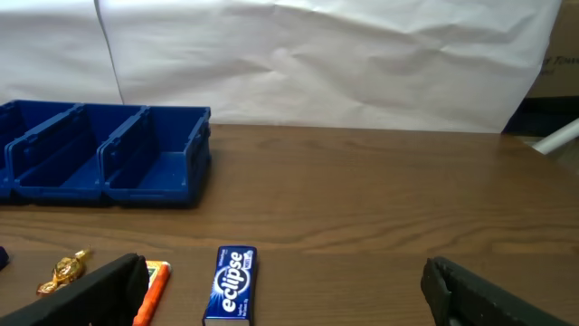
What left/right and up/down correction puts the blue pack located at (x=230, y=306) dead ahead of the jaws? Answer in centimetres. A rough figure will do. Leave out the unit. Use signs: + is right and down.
[-5, 14]

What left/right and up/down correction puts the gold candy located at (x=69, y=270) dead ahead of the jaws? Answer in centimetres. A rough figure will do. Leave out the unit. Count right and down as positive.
[-21, 14]

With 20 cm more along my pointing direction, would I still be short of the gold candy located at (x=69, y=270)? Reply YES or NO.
NO

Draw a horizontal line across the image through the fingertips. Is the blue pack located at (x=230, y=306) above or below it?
below

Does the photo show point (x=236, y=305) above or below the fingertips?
below

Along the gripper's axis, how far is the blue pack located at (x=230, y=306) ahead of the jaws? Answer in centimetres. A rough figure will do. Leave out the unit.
8

